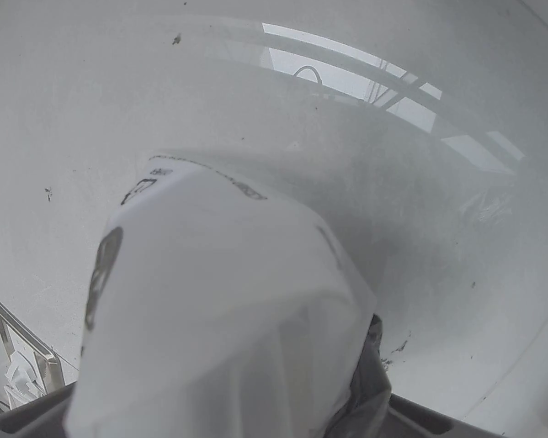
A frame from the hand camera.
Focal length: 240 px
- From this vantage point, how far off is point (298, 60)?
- Around 92 mm.
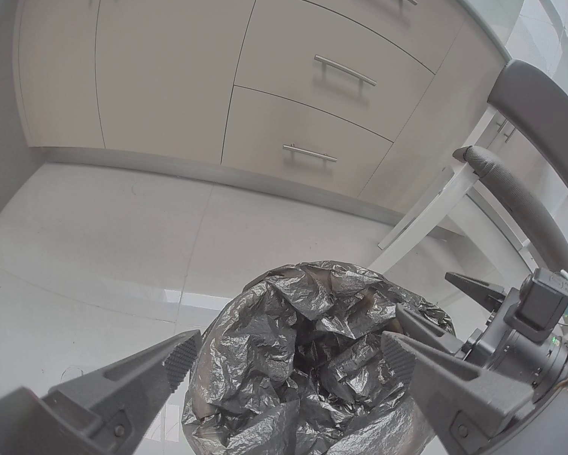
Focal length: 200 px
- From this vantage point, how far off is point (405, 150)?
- Around 515 mm.
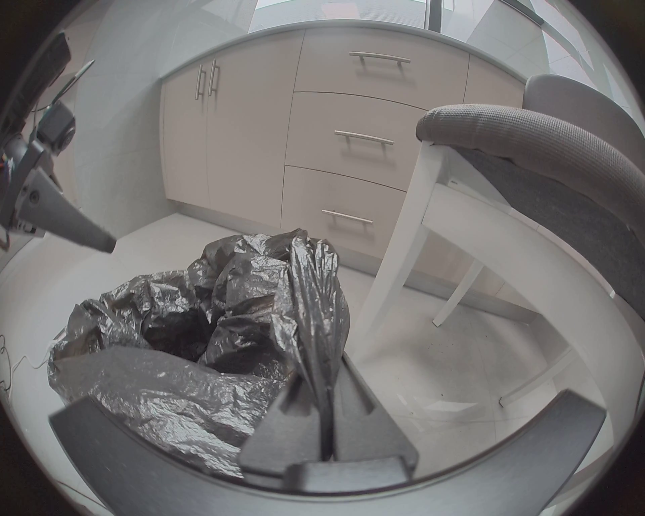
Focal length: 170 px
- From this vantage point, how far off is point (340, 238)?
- Around 569 mm.
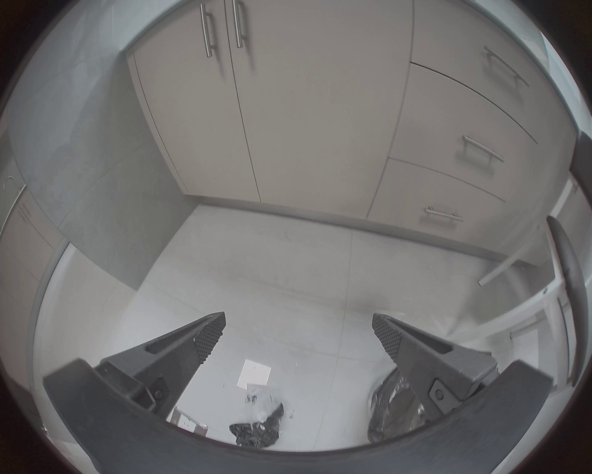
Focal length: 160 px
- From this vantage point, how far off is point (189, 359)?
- Around 55 mm.
